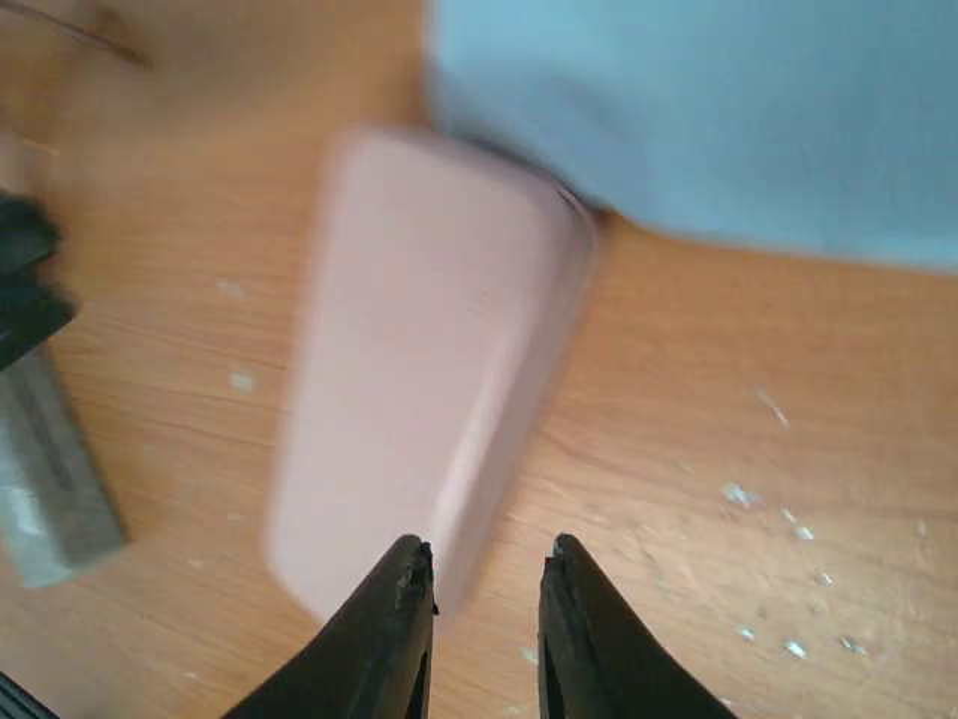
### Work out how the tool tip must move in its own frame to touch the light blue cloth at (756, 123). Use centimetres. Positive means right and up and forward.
(5.9, 5.9, 6.8)

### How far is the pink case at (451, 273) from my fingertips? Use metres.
0.069

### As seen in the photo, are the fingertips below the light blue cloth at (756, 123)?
yes

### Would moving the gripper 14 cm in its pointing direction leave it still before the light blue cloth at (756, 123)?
no

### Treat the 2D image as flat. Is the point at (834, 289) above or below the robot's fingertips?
above

